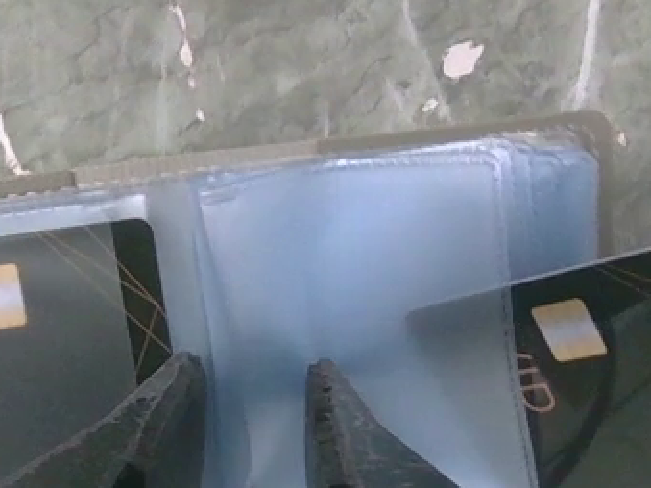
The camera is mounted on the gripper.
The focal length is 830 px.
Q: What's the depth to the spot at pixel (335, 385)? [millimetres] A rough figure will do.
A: 126 millimeters
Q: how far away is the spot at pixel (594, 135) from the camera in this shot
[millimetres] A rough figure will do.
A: 169 millimeters
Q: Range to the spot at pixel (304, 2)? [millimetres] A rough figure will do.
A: 151 millimeters
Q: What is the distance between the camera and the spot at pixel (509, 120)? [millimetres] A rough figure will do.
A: 164 millimeters
